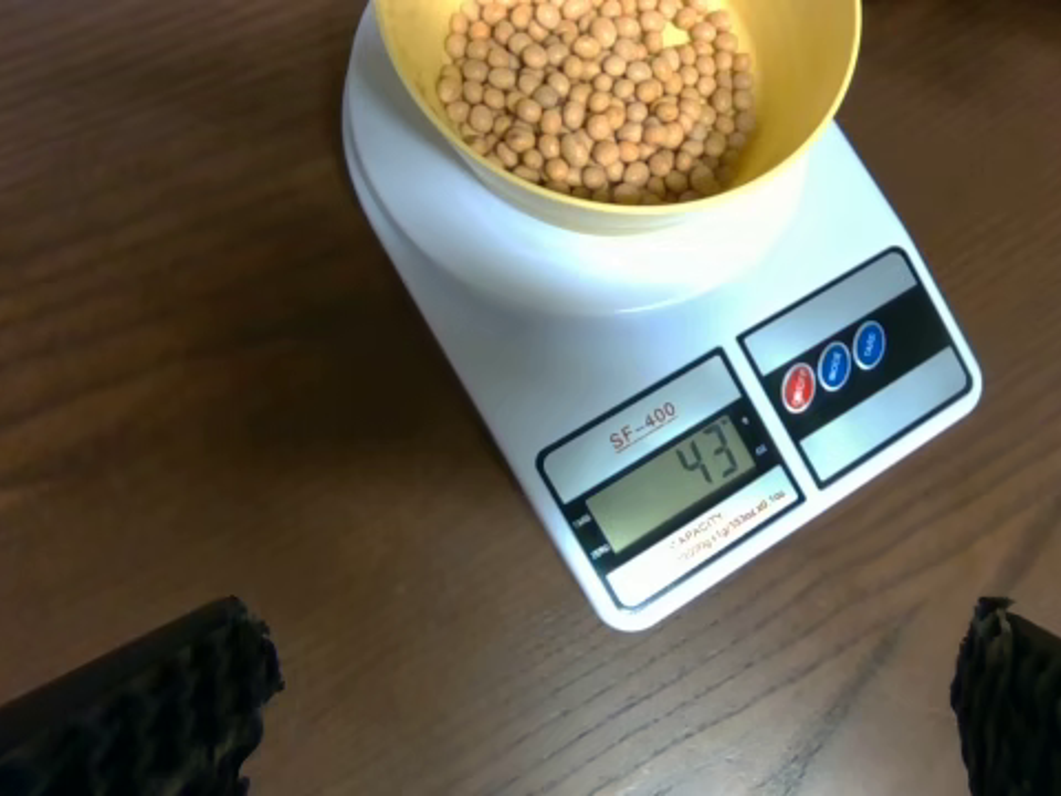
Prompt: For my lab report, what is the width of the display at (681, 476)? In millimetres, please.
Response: 18

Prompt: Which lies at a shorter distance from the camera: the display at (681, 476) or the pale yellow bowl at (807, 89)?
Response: pale yellow bowl

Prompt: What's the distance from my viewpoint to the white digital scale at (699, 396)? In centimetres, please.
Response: 22.1

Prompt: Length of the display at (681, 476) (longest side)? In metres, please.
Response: 0.051

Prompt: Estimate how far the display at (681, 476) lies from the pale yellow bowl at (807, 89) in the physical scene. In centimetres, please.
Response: 11.4

